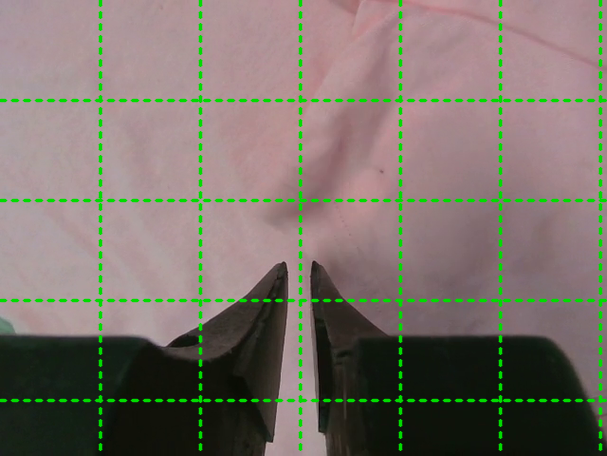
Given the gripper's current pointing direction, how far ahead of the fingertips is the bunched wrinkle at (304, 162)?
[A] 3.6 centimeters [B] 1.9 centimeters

A

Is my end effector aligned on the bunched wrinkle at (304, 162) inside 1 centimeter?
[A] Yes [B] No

B

